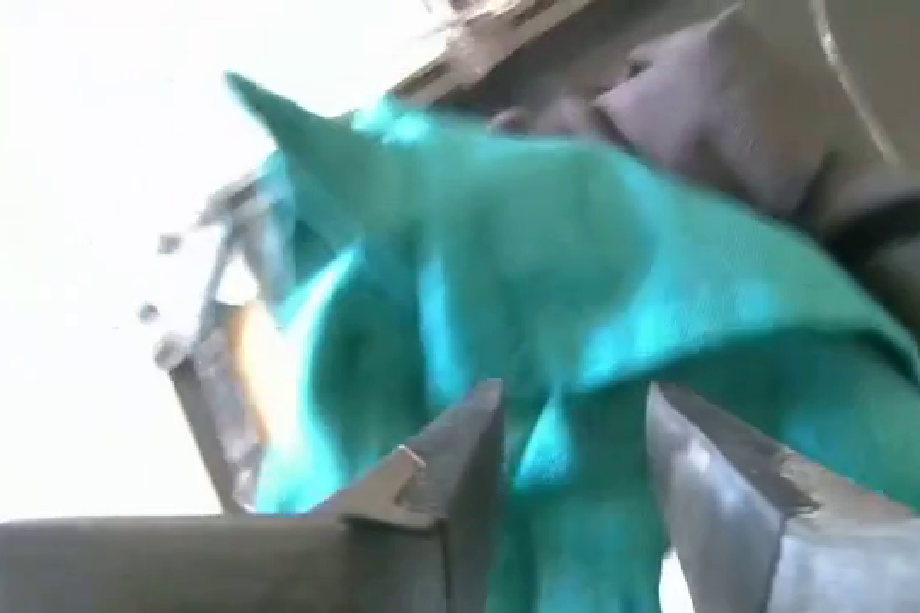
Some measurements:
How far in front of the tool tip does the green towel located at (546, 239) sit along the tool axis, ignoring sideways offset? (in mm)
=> ~17 mm
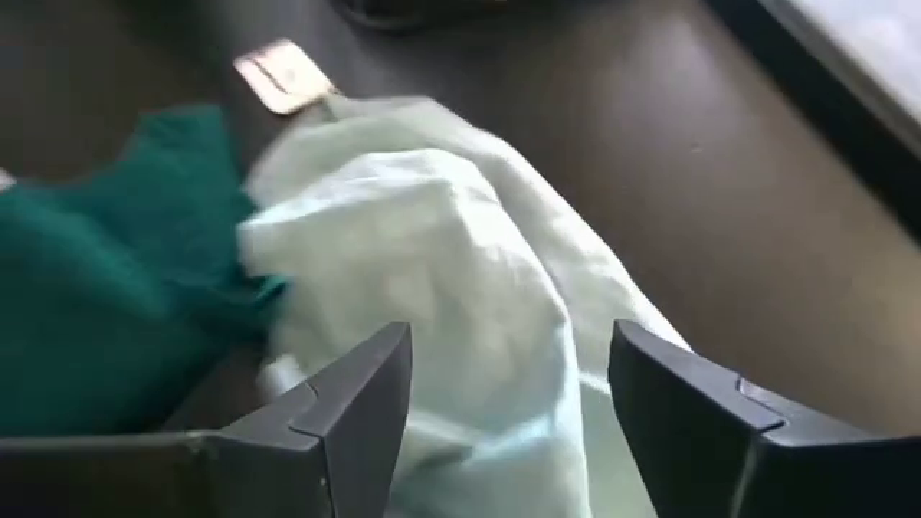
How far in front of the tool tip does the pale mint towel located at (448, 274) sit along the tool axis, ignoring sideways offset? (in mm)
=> ~45 mm
